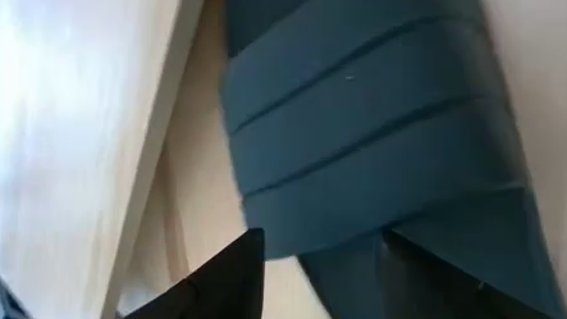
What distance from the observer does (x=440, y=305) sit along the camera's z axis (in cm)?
6.9

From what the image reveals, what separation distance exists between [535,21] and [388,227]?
0.08 m

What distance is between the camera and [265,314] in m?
0.22

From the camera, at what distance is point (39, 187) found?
0.23 meters

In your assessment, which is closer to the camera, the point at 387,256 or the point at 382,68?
the point at 387,256

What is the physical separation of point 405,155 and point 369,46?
0.03 metres

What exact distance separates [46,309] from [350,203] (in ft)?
0.77

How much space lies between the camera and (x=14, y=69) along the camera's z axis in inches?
8.57

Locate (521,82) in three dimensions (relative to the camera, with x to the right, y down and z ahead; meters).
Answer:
(0.077, -0.025, 0.135)

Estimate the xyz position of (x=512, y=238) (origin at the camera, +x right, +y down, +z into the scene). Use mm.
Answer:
(71, 24, 126)

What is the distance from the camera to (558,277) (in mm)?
140

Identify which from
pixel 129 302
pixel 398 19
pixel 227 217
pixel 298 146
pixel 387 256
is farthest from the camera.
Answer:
pixel 129 302

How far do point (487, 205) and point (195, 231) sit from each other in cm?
16.4

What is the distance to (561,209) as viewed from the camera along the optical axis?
136mm

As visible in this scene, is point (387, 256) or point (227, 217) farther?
point (227, 217)

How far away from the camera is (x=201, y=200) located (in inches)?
9.15

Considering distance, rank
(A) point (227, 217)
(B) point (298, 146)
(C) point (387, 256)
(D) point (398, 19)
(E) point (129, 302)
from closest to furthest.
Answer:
1. (C) point (387, 256)
2. (D) point (398, 19)
3. (B) point (298, 146)
4. (A) point (227, 217)
5. (E) point (129, 302)

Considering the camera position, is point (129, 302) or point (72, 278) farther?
point (129, 302)

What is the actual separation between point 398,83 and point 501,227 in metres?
0.05

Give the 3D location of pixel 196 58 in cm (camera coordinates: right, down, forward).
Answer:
(-4.4, -5.0, 21.0)

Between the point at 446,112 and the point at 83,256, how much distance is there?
0.20 m

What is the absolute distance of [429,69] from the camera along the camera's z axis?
0.12m

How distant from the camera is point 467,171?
118mm
